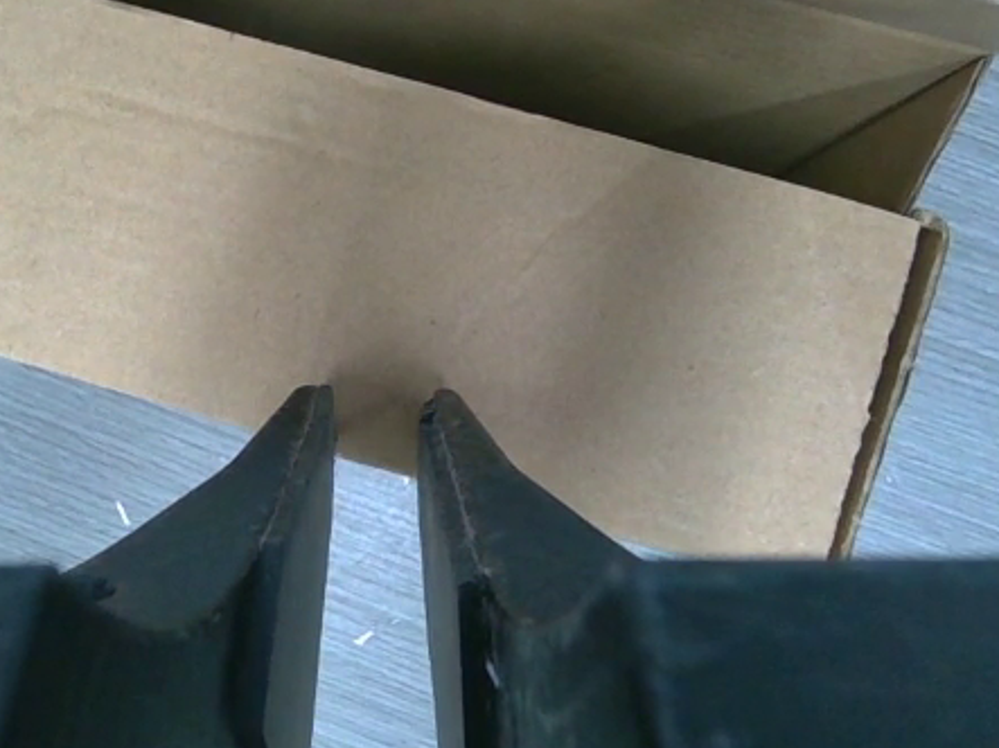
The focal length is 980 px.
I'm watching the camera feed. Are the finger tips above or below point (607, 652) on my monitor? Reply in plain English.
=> The finger tips appear above point (607, 652) in the picture.
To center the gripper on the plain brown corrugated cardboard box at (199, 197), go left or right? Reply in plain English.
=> Left, that's it.
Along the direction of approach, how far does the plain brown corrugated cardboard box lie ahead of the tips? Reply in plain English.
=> Looks like 1.0 inches.
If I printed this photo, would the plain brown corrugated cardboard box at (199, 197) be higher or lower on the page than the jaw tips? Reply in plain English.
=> The plain brown corrugated cardboard box at (199, 197) is higher in the photo.
